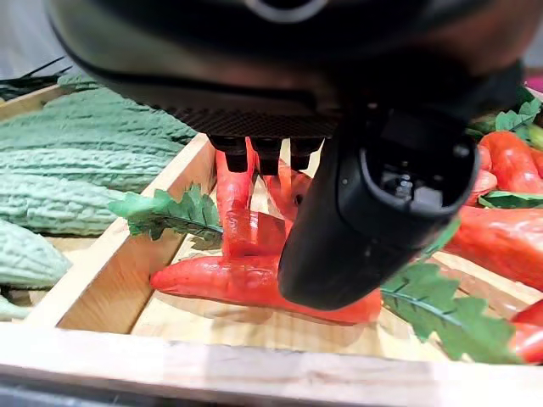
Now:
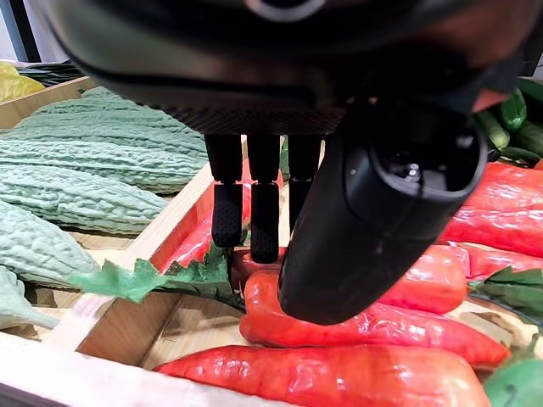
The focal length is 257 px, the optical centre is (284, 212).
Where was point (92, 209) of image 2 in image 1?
[61, 211]
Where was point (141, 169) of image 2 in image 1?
[108, 171]
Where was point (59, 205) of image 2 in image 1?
[28, 210]
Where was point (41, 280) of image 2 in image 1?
[15, 281]
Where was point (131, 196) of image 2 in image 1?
[100, 196]
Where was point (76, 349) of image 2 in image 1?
[56, 326]
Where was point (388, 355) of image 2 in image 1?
hidden
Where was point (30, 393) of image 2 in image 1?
[14, 367]
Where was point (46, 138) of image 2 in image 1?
[9, 149]
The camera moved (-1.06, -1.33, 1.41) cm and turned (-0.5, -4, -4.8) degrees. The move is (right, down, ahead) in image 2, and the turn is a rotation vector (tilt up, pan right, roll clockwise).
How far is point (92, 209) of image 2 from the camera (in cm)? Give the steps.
In image 1: (61, 211)
Lens distortion: small
Without the rotation = (61, 211) rotated by (0.5, 4, 4.8) degrees = (92, 192)
Disparity in y = 192 - 209 = -17 px
Pixels from centre = 192 - 212 = -20 px
Depth = (focal length · move down - pixels from centre · move ahead) / disparity = (257 · (-1.33) - (-20) · 1.41) / (-17) = (-341.81 - (-28.2)) / (-17) = -313.61 / (-17) = 18.4 cm
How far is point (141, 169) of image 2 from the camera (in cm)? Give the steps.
In image 1: (108, 171)
Lens distortion: small
Without the rotation = (108, 171) rotated by (0.5, 4, 4.8) degrees = (137, 157)
Disparity in y = 157 - 169 = -12 px
Pixels from centre = 157 - 212 = -55 px
Depth = (focal length · move down - pixels from centre · move ahead) / disparity = (257 · (-1.33) - (-55) · 1.41) / (-12) = (-341.81 - (-77.55)) / (-12) = -264.26 / (-12) = 22.0 cm
